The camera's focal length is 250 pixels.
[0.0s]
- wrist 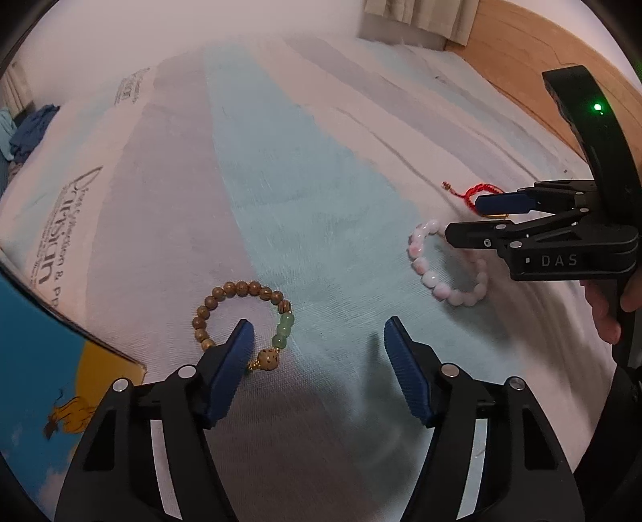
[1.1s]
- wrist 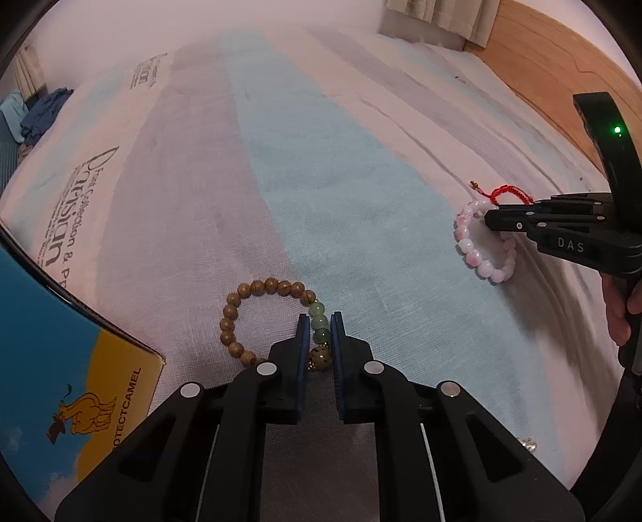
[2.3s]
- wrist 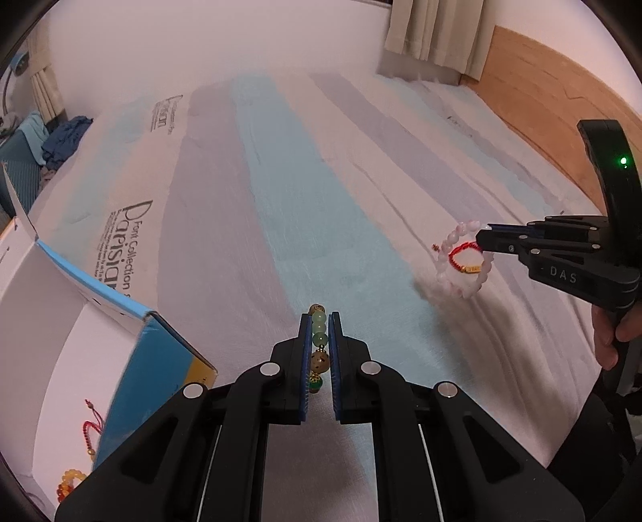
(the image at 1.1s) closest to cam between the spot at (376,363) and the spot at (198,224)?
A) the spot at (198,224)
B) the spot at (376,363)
B
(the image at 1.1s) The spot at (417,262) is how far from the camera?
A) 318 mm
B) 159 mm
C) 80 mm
B
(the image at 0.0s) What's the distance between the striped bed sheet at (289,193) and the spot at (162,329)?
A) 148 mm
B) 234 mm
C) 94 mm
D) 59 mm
A
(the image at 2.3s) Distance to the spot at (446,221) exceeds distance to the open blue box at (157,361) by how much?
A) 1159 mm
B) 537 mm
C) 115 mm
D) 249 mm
D
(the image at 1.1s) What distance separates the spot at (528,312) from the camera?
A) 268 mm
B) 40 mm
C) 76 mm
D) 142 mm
D
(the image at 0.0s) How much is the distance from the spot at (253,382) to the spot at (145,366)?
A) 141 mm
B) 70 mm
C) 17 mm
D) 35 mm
B
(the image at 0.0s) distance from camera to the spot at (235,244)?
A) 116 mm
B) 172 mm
B
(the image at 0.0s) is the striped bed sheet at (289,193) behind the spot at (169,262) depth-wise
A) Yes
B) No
A
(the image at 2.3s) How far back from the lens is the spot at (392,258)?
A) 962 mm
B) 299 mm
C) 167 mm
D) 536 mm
B
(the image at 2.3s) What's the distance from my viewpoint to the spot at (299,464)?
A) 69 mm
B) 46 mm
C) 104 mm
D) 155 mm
D
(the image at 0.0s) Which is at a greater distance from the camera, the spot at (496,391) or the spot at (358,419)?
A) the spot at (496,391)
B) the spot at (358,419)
B
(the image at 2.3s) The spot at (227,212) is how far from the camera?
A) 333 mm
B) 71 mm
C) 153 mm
A
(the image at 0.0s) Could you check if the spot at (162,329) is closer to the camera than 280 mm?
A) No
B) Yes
B
